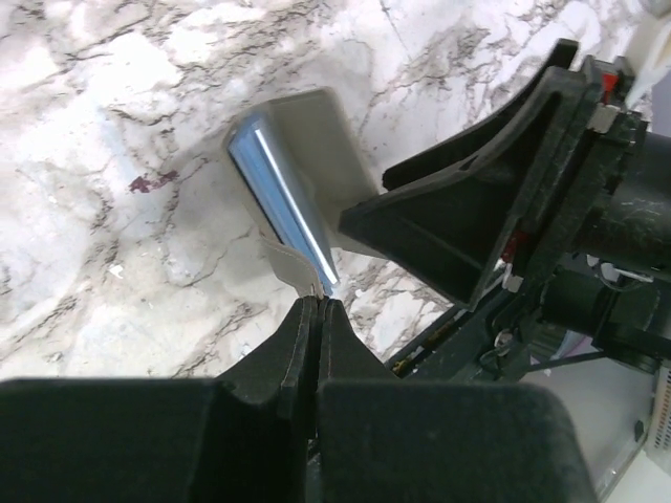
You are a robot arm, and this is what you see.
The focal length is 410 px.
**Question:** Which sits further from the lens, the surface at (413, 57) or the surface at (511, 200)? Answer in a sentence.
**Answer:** Between the surface at (511, 200) and the surface at (413, 57), the more distant from the lens is the surface at (413, 57).

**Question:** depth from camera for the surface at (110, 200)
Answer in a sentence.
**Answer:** The surface at (110, 200) is at a depth of 8.1 in.

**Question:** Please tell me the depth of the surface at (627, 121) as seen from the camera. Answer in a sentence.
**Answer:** The surface at (627, 121) lies at roughly 5.3 in from the camera.

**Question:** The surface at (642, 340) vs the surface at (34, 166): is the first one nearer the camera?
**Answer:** No

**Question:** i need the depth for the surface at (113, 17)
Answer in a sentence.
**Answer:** The camera's distance to the surface at (113, 17) comes out to 7.5 in.

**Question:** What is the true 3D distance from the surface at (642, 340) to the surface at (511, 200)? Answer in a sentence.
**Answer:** The real-world distance between the surface at (642, 340) and the surface at (511, 200) is approximately 11.5 in.

